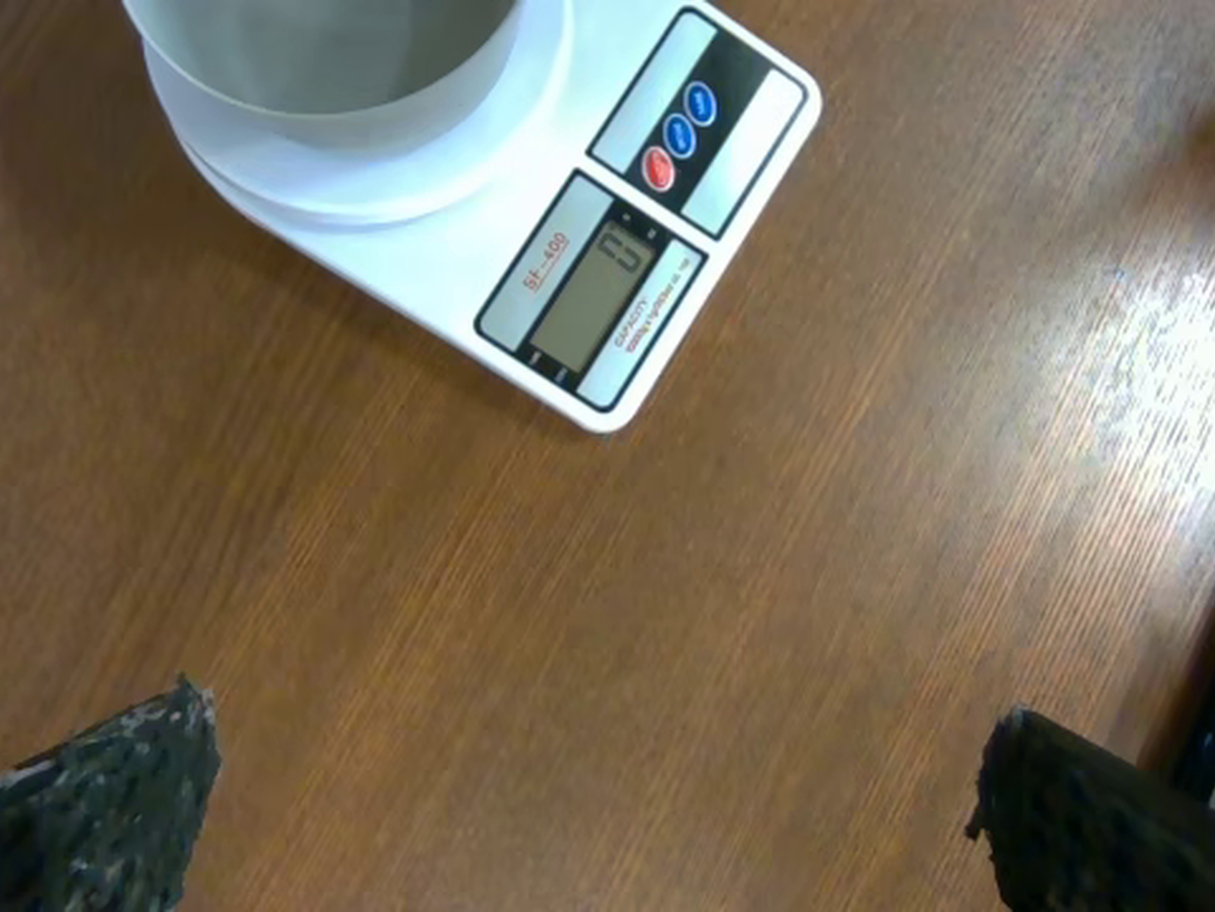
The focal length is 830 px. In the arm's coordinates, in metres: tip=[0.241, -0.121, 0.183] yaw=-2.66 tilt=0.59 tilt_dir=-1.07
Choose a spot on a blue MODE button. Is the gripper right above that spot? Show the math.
Blue MODE button: pixel (697, 97)
Going straight down, the gripper lands at: (614, 630)
Gap right in the image ≈ 0.028 m
Gap up in the image ≈ 0.186 m
Image right, in the arm's axes = (cos(yaw), sin(yaw)) = (cos(-2.66), sin(-2.66)) = (-0.886, -0.463)
Image up, in the arm's axes = (-sin(yaw), cos(yaw)) = (0.463, -0.886)
Move = gap right × image right + gap up × image up = 0.028 × (-0.886, -0.463) + 0.186 × (0.463, -0.886) = (0.061, -0.178) m
Goal = tip + move = (0.241, -0.121) + (0.061, -0.178) = (0.302, -0.299) m
Length of the move = √(0.061² + (-0.178)²) = 0.188 m
Lined up (within 0.02 m)? 0.188 ≥ 0.02, so no
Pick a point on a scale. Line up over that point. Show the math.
Scale: pixel (540, 229)
Going straight down, the gripper lands at: (614, 630)
Gap right in the image ≈ -0.025 m
Gap up in the image ≈ 0.135 m
Image right, in the arm's axes = (cos(yaw), sin(yaw)) = (cos(-2.66), sin(-2.66)) = (-0.886, -0.463)
Image up, in the arm's axes = (-sin(yaw), cos(yaw)) = (0.463, -0.886)
Move = gap right × image right + gap up × image up = -0.025 × (-0.886, -0.463) + 0.135 × (0.463, -0.886) = (0.085, -0.108) m
Goal = tip + move = (0.241, -0.121) + (0.085, -0.108) = (0.326, -0.229) m
Length of the move = √(0.085² + (-0.108)²) = 0.137 m
Lined up before the move (within 0.02 m)? 0.137 ≥ 0.02, so no
